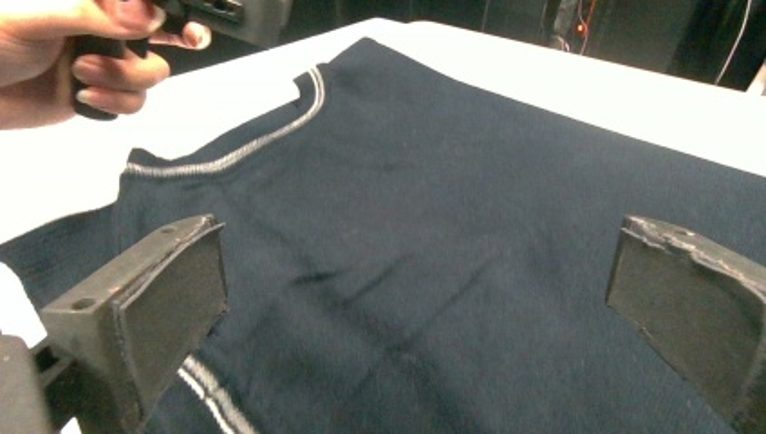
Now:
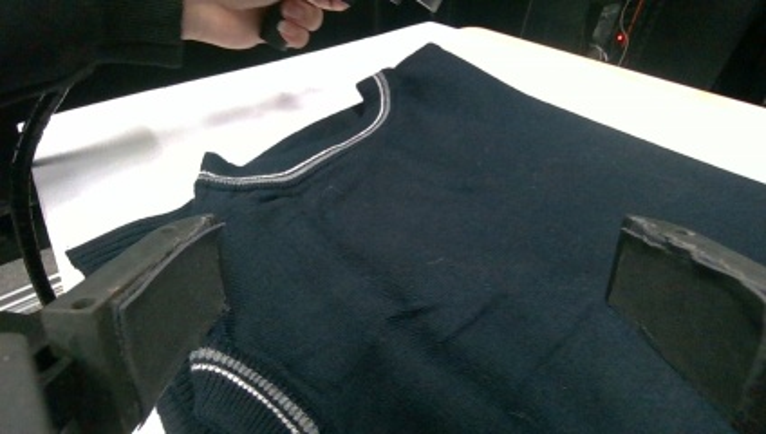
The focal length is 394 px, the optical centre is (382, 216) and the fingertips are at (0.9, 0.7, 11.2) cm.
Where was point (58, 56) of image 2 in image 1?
out of view
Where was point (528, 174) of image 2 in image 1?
[450, 150]
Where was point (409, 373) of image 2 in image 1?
[305, 327]
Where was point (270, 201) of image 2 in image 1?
[195, 189]
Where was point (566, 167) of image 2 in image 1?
[487, 142]
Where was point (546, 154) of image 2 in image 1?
[470, 132]
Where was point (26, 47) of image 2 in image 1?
out of view
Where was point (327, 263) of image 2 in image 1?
[243, 239]
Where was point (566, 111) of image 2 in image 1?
[492, 92]
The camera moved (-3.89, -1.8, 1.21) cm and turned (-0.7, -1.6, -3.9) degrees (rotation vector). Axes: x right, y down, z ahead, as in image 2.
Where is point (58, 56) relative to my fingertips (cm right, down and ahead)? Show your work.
In image 1: out of view, so can't triangulate
Estimated depth ≈ 23.3 cm
Right of the camera = (x - centre x) × depth / focal length = (58 - 382) × 23.3 / 394 = -19.2 cm
Down from the camera = (y - centre y) × depth / focal length = (56 - 216) × 23.3 / 394 = -9.5 cm
From the fingertips = (right, down, depth) - fingertips = (-19.2, -9.5, 23.3) - (0.9, 0.7, 11.2) = (-20.1, -10.2, 12.1) cm
Would the fingertips close on that exact spot? no
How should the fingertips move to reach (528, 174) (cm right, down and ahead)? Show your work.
In image 1: (450, 150)
Lens distortion: small
Without the rotation = (450, 150) rotated by (0.7, 1.6, 3.9) degrees = (466, 150)
Parallax in x = 466 - 528 = -62 px
Pixels from centre = 466 - 382 = 84 px
Depth = (focal length × move right - pixels from centre × move ahead) / parallax = (394 × (-3.89) - 84 × 1.21) / (-62) = (-1532.66 - 101.64) / (-62) = -1634.3 / (-62) = 26.4 cm
Right of the camera = (x - centre x) × depth / focal length = (528 - 382) × 26.4 / 394 = 9.8 cm
Down from the camera = (y - centre y) × depth / focal length = (174 - 216) × 26.4 / 394 = -2.8 cm
From the fingertips = (right, down, depth) - fingertips = (9.8, -2.8, 26.4) - (0.9, 0.7, 11.2) = (8.9, -3.5, 15.2) cm
Would the fingertips close on that exact spot? no
